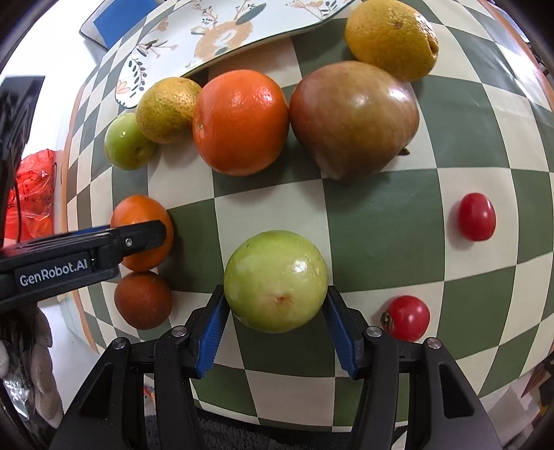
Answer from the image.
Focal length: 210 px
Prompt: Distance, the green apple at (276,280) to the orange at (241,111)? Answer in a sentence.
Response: A straight line from the green apple at (276,280) to the orange at (241,111) would be 6.6 cm long.

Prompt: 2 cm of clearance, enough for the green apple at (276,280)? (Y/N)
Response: N

